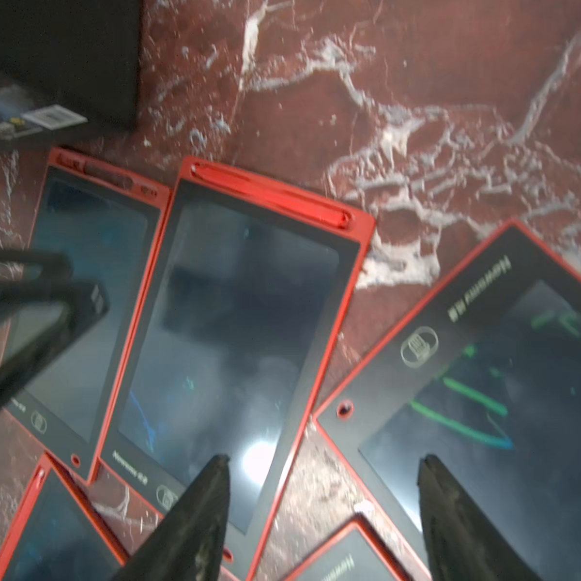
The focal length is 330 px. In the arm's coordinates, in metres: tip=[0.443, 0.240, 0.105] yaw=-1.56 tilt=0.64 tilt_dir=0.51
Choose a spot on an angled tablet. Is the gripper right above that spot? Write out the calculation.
Angled tablet: at (263, 247)
Where the gripper would land: (376, 403)
Gap right in the picture: about -0.070 m
Gap up in the picture: about 0.083 m
Picture right, in the arm's axes = (cos(yaw), sin(yaw)) = (cos(-1.56), sin(-1.56)) = (0.011, -1.000)
Picture up, in the arm's axes = (-sin(yaw), cos(yaw)) = (1.000, 0.011)
Move = gap right * picture right + gap up * picture up = -0.070 * (0.011, -1.000) + 0.083 * (1.000, 0.011) = (0.082, 0.071) m
New position = tip + move = (0.443, 0.240) + (0.082, 0.071) = (0.525, 0.311) m
Length of the move = sqrt(0.082^2 + 0.071^2) = 0.108 m
Lined up (within 0.02 m)? 0.108 >= 0.02, so no
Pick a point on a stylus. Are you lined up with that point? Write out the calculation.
Stylus: at (289, 200)
Where the gripper would land: (376, 403)
Gap right in the picture: about -0.052 m
Gap up in the picture: about 0.108 m
Picture right, in the arm's axes = (cos(yaw), sin(yaw)) = (cos(-1.56), sin(-1.56)) = (0.011, -1.000)
Picture up, in the arm's axes = (-sin(yaw), cos(yaw)) = (1.000, 0.011)
Move = gap right * picture right + gap up * picture up = -0.052 * (0.011, -1.000) + 0.108 * (1.000, 0.011) = (0.107, 0.053) m
New position = tip + move = (0.443, 0.240) + (0.107, 0.053) = (0.550, 0.293) m
Length of the move = sqrt(0.107^2 + 0.053^2) = 0.119 m
Lined up (within 0.02 m)? 0.119 >= 0.02, so no
